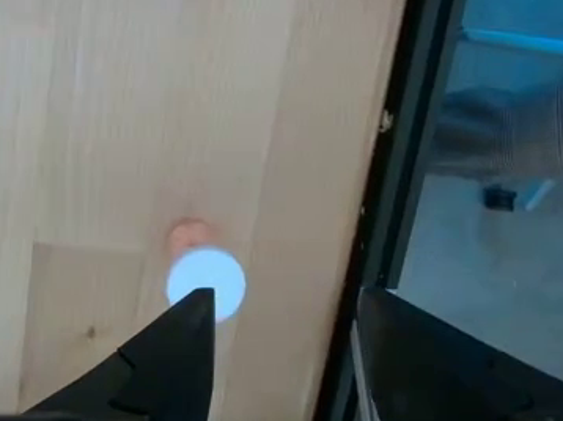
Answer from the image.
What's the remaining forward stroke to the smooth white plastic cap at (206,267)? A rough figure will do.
approximately 5 cm
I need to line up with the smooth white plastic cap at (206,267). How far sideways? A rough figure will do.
2 cm left
